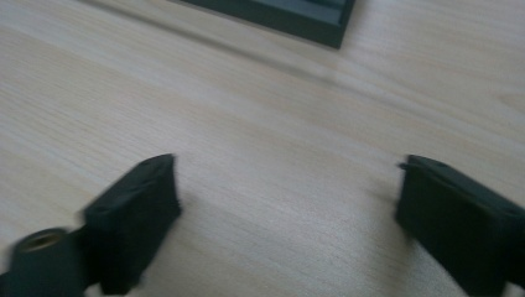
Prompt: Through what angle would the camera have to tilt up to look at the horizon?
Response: 62 deg

